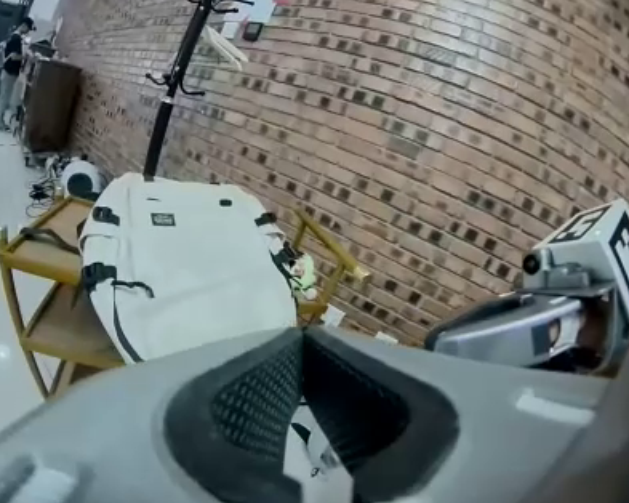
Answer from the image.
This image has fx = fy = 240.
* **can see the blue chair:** no
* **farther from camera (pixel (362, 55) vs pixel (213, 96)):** pixel (213, 96)
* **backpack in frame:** yes
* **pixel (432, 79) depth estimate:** 26.4 inches
